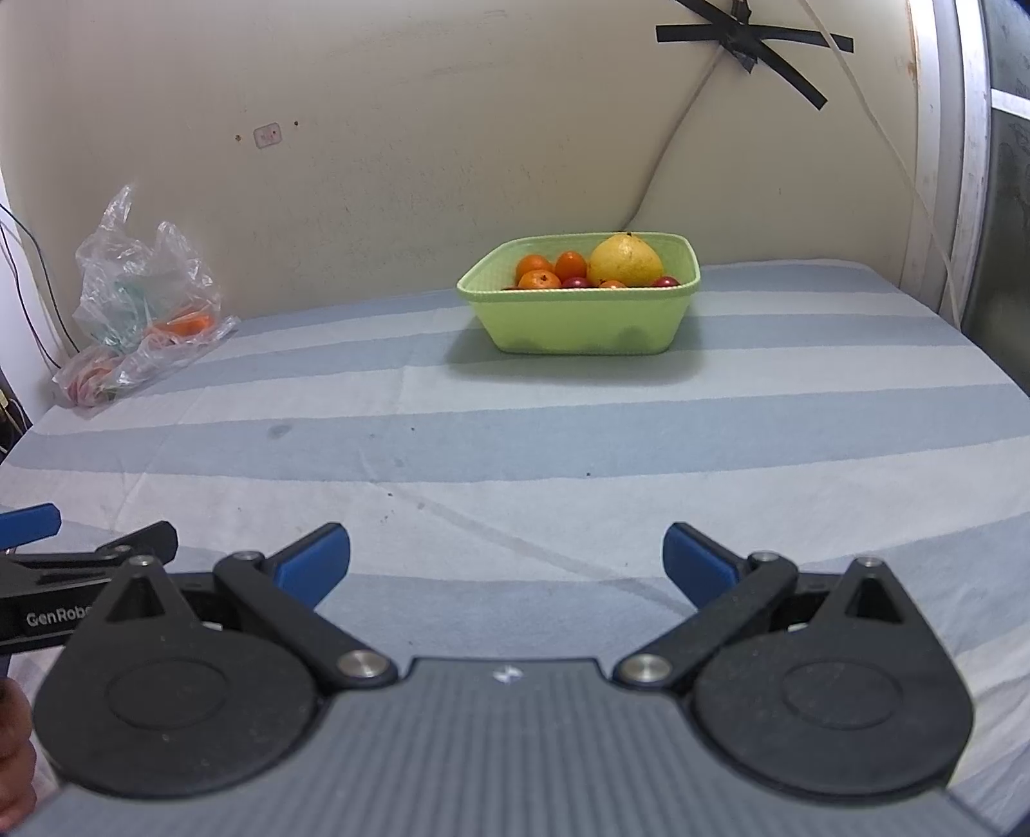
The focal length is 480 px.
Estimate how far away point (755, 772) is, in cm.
3.4
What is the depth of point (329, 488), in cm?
27.1
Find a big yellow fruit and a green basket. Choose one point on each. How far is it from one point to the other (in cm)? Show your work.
Big yellow fruit: pixel (624, 257), depth ≈ 37.2 cm
Green basket: pixel (588, 320), depth ≈ 32.1 cm
Offset in the image plane ≈ 7.7 cm
Depth offset = 37.2 - 32.1 = 5.1 cm
Distance = sqrt(offset in the image plane^2 + depth offset^2) = sqrt(7.7^2 + 5.1^2) = 9.2 cm
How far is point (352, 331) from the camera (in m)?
0.46
